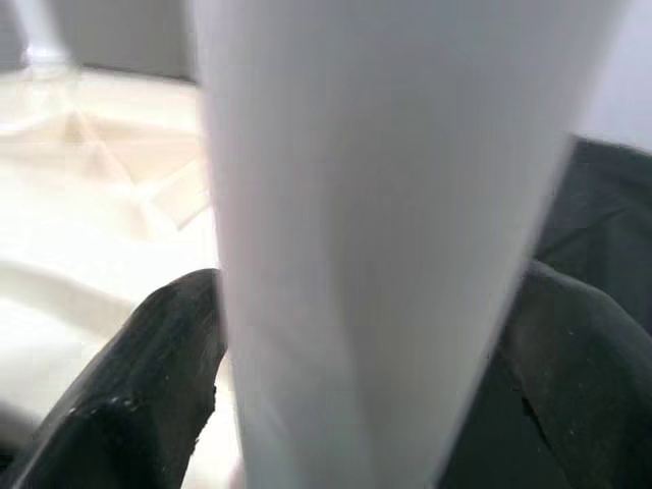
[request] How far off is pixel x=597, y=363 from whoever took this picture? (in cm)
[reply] 6.4 centimetres
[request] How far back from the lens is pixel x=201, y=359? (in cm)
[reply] 7.1 centimetres
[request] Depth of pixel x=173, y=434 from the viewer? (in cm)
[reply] 6.3 centimetres
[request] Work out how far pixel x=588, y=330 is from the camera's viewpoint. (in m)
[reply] 0.066 metres
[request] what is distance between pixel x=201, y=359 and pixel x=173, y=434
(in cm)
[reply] 1.2 centimetres
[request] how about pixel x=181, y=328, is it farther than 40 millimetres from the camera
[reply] yes
